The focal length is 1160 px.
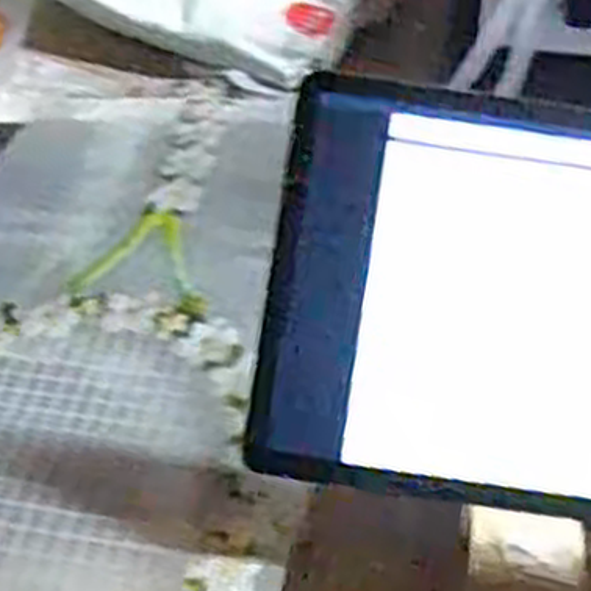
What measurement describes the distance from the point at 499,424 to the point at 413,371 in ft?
0.134

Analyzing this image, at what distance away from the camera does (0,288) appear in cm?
56.5

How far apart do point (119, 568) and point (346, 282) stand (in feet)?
0.462

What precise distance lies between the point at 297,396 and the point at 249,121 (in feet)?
0.778

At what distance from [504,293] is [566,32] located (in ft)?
0.593

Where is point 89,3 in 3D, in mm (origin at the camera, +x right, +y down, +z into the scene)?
(-132, -187, 747)

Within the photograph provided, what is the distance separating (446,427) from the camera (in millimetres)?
466

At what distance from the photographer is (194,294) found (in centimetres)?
56.2

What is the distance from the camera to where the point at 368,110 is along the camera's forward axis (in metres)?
0.473

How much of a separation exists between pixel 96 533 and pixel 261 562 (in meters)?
0.066

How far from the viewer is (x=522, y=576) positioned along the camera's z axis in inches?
17.03

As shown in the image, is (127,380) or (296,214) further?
(127,380)

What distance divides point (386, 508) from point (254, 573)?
0.188 ft

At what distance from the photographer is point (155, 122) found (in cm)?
65.4

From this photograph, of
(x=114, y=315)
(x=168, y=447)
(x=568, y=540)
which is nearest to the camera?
(x=568, y=540)

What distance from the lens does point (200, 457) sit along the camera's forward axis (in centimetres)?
49.3

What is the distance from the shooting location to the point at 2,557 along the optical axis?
0.466 m

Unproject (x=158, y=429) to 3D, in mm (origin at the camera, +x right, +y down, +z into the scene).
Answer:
(-58, 56, 503)

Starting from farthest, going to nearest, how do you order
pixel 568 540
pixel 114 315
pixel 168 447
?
pixel 114 315
pixel 168 447
pixel 568 540

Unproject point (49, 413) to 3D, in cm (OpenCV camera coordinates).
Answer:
(-10.5, 5.0, 51.2)

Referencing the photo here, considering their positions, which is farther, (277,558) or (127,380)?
(127,380)

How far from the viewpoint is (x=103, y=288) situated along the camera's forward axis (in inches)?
22.24

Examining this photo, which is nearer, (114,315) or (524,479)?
(524,479)
